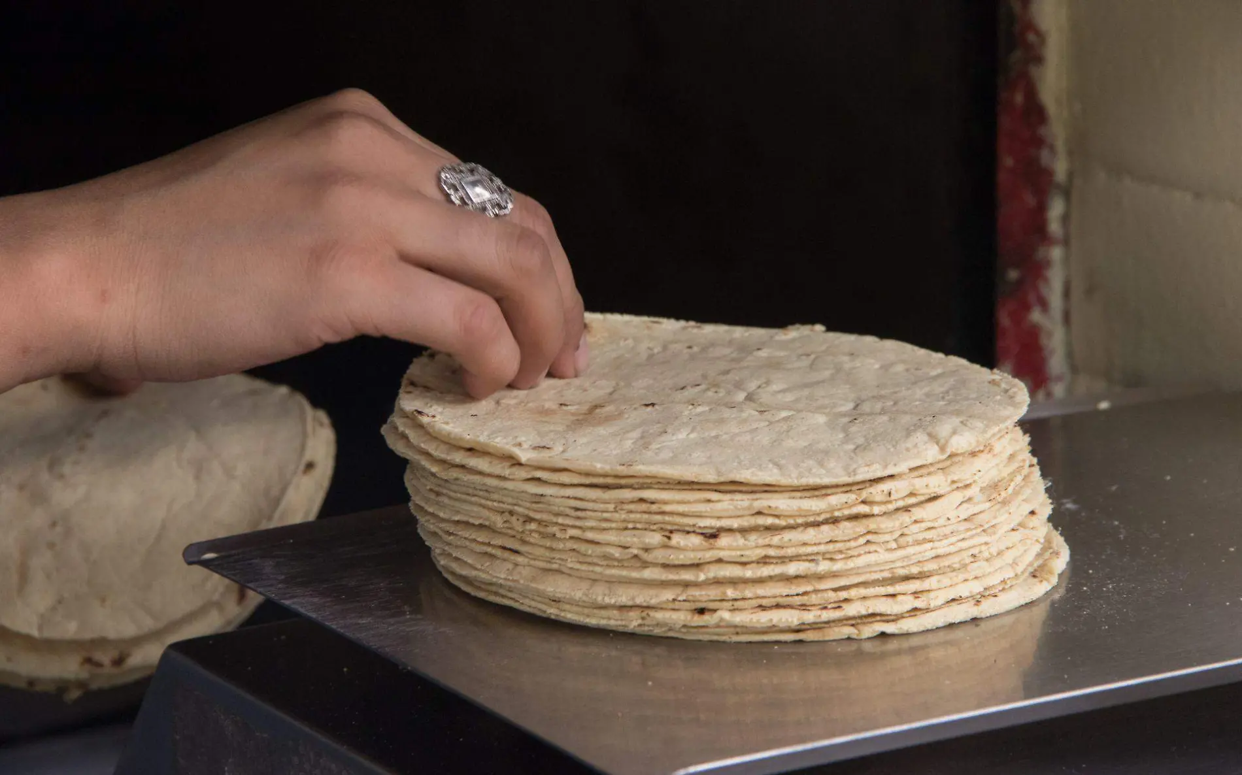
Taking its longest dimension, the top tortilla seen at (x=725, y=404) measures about six inches.
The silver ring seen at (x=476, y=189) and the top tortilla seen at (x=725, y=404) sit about three inches from each other.
